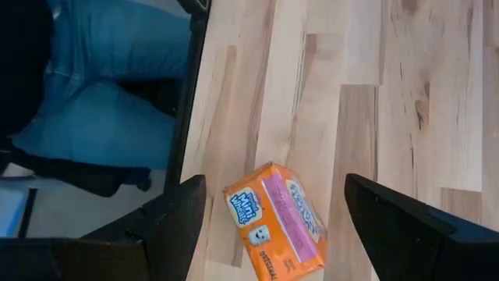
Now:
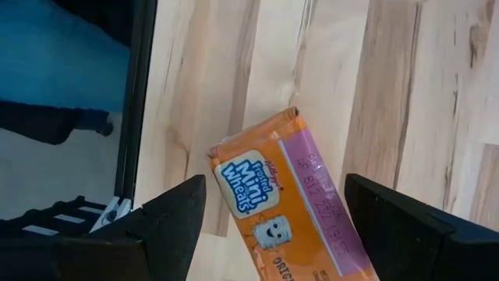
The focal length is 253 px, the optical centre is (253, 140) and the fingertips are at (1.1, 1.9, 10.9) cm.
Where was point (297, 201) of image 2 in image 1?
[272, 215]
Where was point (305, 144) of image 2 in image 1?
[275, 181]
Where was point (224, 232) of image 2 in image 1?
[239, 262]
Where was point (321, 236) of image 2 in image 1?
[287, 237]
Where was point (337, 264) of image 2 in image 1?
[297, 255]
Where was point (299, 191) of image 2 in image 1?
[273, 209]
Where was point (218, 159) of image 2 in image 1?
[228, 193]
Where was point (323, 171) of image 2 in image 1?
[287, 197]
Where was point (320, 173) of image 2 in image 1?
[285, 198]
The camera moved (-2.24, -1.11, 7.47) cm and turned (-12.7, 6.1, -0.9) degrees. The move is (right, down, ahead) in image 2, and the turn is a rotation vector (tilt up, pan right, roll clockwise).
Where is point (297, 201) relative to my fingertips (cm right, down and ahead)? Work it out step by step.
Same point in image 1: (272, 215)
Lens distortion: small
Corrected for the turn = (272, 215) rotated by (12.7, -6.1, 0.9) degrees = (244, 157)
Parallax in x = 244 - 297 = -53 px
Pixels from centre = 244 - 253 = -9 px
Depth = (focal length × move right - pixels from centre × move ahead) / parallax = (253 × (-2.24) - (-9) × 7.47) / (-53) = (-566.72 - (-67.23)) / (-53) = -499.49 / (-53) = 9.4 cm
Right of the camera = (x - centre x) × depth / focal length = (297 - 253) × 9.4 / 253 = 1.6 cm
Down from the camera = (y - centre y) × depth / focal length = (201 - 140) × 9.4 / 253 = 2.3 cm
From the fingertips = (right, down, depth) - fingertips = (1.6, 2.3, 9.4) - (1.1, 1.9, 10.9) = (0.5, 0.4, -1.5) cm
Is that point where the fingertips would close? yes
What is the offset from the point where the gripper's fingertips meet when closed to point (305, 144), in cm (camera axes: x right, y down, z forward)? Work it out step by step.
Same point in image 1: (275, 181)
Lens distortion: small
Corrected for the turn = (275, 181) rotated by (12.7, -6.1, 0.9) degrees = (248, 125)
Parallax in x = 248 - 305 = -57 px
Pixels from centre = 248 - 253 = -5 px
Depth = (focal length × move right - pixels from centre × move ahead) / parallax = (253 × (-2.24) - (-5) × 7.47) / (-57) = (-566.72 - (-37.35)) / (-57) = -529.37 / (-57) = 9.3 cm
Right of the camera = (x - centre x) × depth / focal length = (305 - 253) × 9.3 / 253 = 1.9 cm
Down from the camera = (y - centre y) × depth / focal length = (144 - 140) × 9.3 / 253 = 0.1 cm
From the fingertips = (right, down, depth) - fingertips = (1.9, 0.1, 9.3) - (1.1, 1.9, 10.9) = (0.8, -1.8, -1.6) cm
Is that point where the fingertips would close? no
